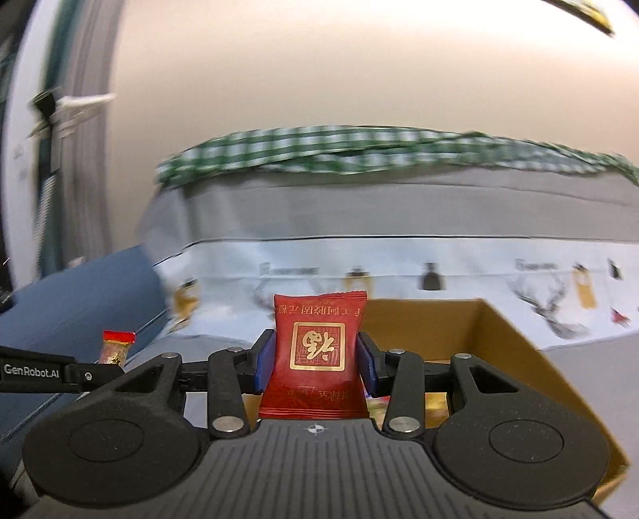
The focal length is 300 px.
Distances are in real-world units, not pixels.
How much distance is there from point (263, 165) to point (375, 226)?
11.73 inches

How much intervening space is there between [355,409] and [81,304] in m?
0.477

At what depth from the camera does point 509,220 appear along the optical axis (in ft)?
2.046

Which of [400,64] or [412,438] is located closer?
[412,438]

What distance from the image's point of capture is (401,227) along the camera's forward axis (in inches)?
25.82

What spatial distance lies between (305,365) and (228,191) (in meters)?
0.648

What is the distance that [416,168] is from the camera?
65.0 cm

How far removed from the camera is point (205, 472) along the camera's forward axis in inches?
1.59

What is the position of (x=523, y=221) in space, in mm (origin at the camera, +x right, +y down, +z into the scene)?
(524, -119, 618)

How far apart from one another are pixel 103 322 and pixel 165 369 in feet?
1.510

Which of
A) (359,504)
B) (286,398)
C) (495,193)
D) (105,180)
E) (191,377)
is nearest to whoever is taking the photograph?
(359,504)

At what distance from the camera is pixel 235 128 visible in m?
0.823

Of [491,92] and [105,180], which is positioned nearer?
[491,92]

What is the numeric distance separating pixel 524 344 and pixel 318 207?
520 millimetres

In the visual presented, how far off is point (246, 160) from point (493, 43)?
3.037 ft

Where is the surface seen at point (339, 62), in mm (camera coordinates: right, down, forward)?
(67, -622, 744)

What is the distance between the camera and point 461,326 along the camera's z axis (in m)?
0.403

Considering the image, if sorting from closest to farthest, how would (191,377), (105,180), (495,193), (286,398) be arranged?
(191,377) < (286,398) < (495,193) < (105,180)

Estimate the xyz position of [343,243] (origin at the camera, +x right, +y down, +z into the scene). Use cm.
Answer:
(5.8, -5.5, 66.6)

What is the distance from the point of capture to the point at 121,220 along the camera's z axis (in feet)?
3.069

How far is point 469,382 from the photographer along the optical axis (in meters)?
0.070

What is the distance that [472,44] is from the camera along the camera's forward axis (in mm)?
673

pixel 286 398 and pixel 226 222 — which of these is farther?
pixel 226 222
